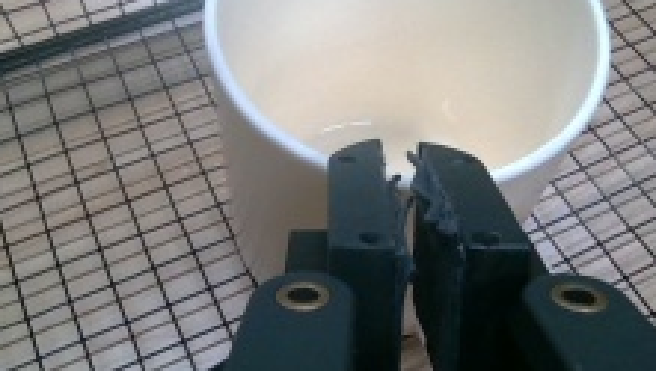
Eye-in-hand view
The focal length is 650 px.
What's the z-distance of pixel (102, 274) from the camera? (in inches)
8.1 in

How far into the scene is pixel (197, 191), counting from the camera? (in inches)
8.7 in

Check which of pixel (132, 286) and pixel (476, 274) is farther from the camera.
Pixel (132, 286)

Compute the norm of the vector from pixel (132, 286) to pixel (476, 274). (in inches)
6.3 in

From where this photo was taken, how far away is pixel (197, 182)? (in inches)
8.7 in

